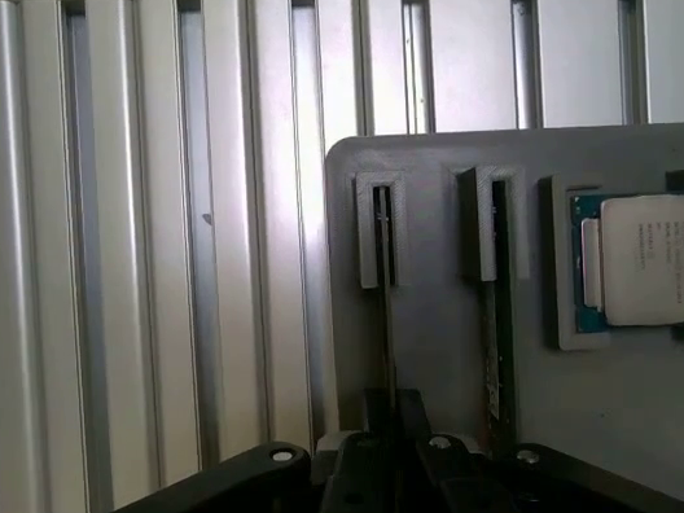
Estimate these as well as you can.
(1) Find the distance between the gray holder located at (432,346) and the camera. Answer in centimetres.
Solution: The gray holder located at (432,346) sits about 17.5 centimetres away.
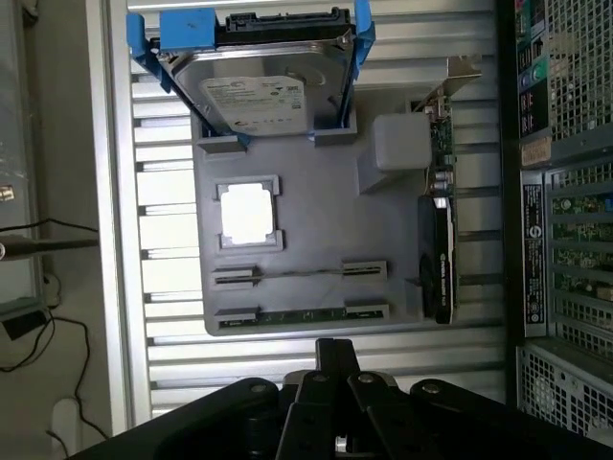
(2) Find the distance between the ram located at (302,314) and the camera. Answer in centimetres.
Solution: The ram located at (302,314) sits about 32.1 centimetres away.
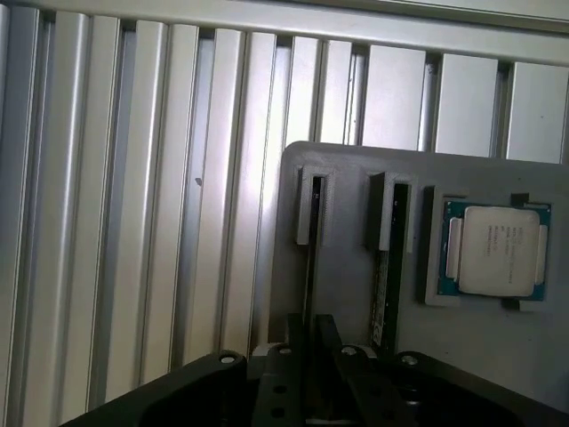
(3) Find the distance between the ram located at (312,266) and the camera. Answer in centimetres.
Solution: The ram located at (312,266) sits about 16.3 centimetres away.
